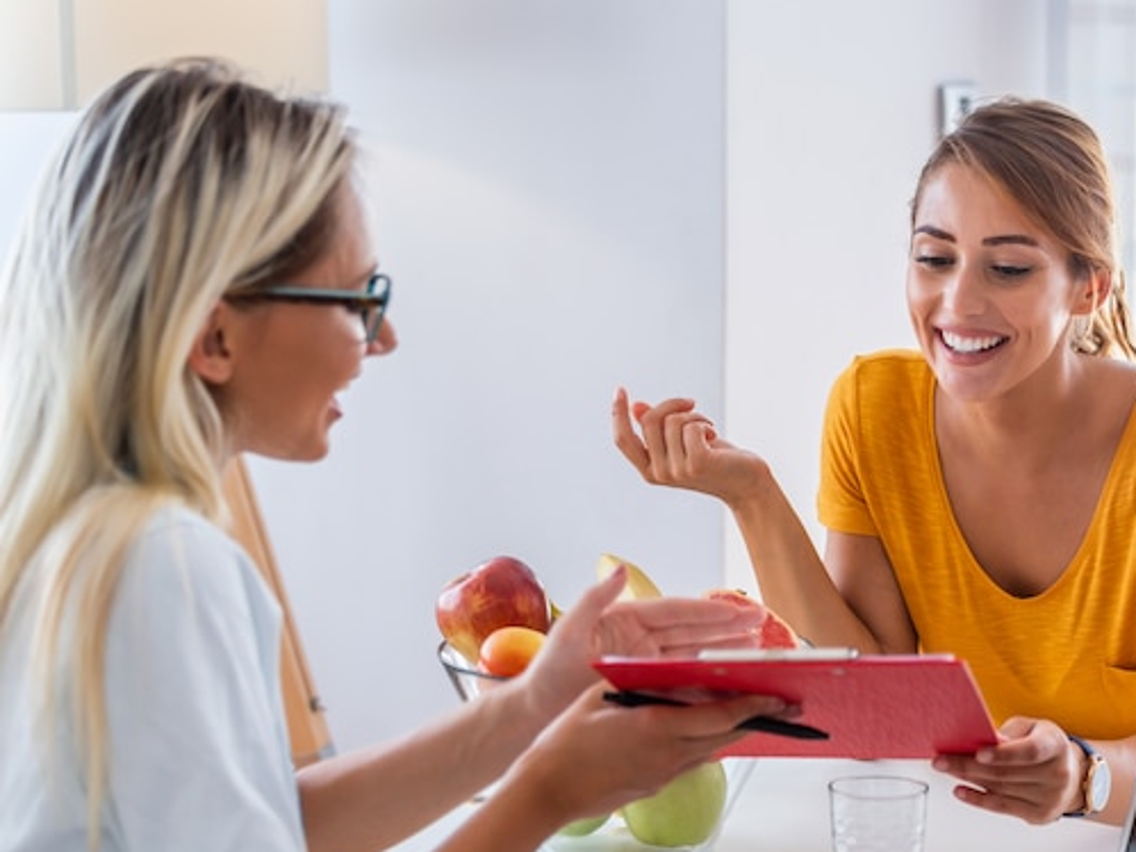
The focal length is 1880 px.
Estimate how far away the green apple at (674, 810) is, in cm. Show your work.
Edges: (630, 832), (726, 779)
True span ≈ 8.6 cm
Span in pixels = √((726 - 630)² + (832 - 779)²) = 110 px
Depth = focal length × true span / span in pixels = 1880 × 8.6 / 110 = 147.0 cm
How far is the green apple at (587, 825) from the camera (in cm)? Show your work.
Edges: (559, 831), (607, 821)
True span ≈ 3.9 cm
Span in pixels = √((607 - 559)² + (831 - 821)²) = 49 px
Depth = focal length × true span / span in pixels = 1880 × 3.9 / 49 = 149.6 cm
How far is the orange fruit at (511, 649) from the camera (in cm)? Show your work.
Edges: (479, 649), (541, 649)
True span ≈ 4.7 cm
Span in pixels = 541 - 479 = 62 px
Depth = focal length × true span / span in pixels = 1880 × 4.7 / 62 = 142.5 cm
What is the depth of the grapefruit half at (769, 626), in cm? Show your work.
Edges: (707, 594), (802, 646)
True span ≈ 8.8 cm
Span in pixels = √((802 - 707)² + (646 - 594)²) = 108 px
Depth = focal length × true span / span in pixels = 1880 × 8.8 / 108 = 153.2 cm
